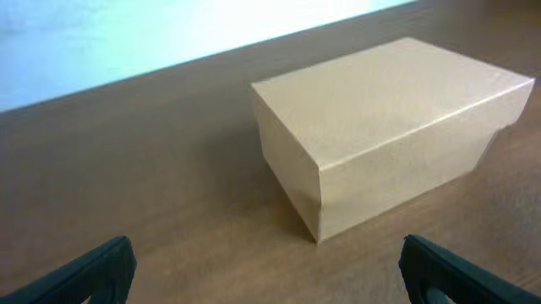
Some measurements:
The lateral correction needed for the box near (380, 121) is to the right.
